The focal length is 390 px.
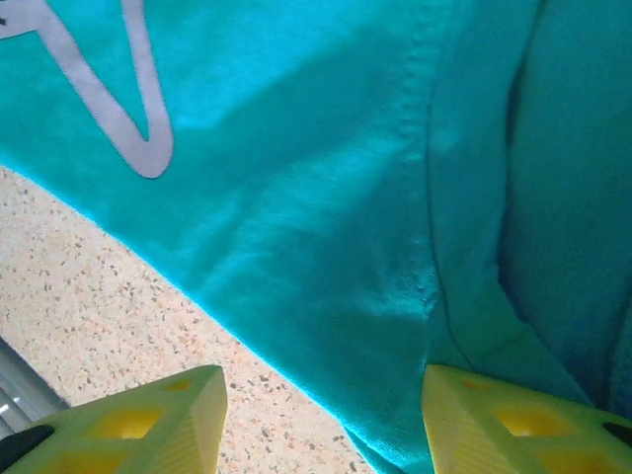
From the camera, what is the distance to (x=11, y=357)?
257 mm

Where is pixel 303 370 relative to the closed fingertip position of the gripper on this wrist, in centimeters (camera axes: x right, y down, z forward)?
(-0.5, 0.3, 1.9)

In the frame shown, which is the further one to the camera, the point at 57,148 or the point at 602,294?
the point at 57,148

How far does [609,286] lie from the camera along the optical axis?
0.09 meters

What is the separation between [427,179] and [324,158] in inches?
1.04

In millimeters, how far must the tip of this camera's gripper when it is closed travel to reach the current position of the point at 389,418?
25

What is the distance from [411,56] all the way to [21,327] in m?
0.27

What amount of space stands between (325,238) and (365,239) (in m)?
0.01

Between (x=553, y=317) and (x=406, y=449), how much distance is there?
52mm

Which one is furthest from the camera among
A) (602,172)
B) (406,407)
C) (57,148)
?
(57,148)

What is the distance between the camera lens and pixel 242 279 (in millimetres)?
116

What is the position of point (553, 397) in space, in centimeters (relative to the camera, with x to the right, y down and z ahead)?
(4.4, 2.9, 7.2)

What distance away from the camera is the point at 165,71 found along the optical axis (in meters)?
0.11

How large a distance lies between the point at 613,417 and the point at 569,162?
0.167 ft

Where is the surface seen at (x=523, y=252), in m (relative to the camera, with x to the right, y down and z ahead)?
(0.049, 0.003, 0.091)

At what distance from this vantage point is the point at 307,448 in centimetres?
14.5

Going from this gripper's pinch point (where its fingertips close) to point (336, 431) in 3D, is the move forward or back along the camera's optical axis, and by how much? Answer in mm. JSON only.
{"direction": "forward", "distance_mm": 44}

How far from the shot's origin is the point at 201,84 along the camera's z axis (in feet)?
0.36

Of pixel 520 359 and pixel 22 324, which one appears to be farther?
pixel 22 324

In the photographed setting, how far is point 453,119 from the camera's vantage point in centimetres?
8.5

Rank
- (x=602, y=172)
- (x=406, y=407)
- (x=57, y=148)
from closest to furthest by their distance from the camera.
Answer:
(x=602, y=172), (x=406, y=407), (x=57, y=148)

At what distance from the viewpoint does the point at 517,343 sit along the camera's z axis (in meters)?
0.09

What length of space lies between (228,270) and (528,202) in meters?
0.08

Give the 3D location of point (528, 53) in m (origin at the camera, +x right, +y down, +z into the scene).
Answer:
(0.045, -0.040, 0.082)

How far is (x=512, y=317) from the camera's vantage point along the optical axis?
0.09 meters

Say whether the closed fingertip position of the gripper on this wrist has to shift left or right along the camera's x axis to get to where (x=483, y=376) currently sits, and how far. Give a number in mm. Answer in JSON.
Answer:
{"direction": "right", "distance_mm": 34}

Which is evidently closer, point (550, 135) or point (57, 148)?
point (550, 135)
